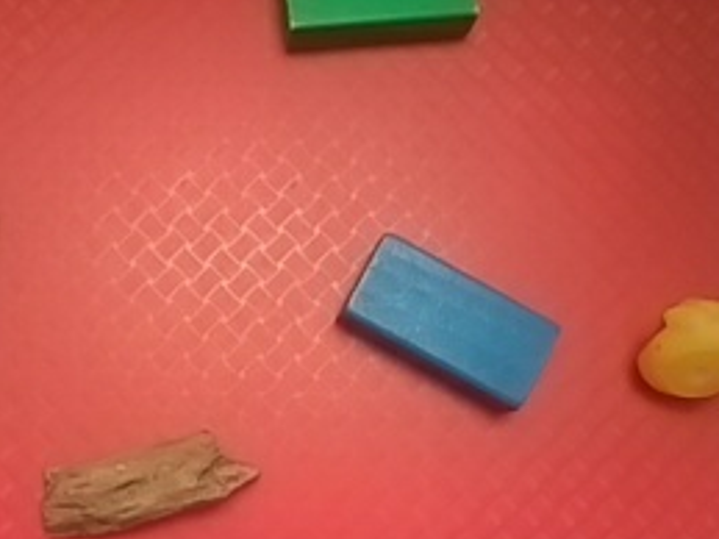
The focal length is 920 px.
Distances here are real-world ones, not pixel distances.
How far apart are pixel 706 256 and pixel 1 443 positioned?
24.0 cm

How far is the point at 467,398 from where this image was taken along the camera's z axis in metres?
0.30

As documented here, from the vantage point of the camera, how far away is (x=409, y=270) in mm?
297

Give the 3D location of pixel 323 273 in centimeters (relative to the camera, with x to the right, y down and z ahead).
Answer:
(-1.1, 0.1, 30.6)

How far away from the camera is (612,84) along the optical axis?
337 millimetres

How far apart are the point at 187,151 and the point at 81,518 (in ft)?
0.41

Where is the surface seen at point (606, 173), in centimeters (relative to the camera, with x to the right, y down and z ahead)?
(8.1, -3.1, 32.9)

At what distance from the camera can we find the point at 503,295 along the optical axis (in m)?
0.30

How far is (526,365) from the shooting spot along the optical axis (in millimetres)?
299

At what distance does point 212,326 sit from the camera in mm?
295

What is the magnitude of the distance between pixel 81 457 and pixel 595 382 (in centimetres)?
16.8

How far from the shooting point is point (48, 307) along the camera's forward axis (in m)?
0.29

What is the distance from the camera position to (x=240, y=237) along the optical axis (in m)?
0.30

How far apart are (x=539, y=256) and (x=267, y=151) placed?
0.10 m

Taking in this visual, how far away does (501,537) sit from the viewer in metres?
0.29

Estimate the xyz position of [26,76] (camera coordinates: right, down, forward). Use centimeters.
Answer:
(-11.1, -6.7, 30.5)

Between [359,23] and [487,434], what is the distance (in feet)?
0.46

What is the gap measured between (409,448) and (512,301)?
56mm
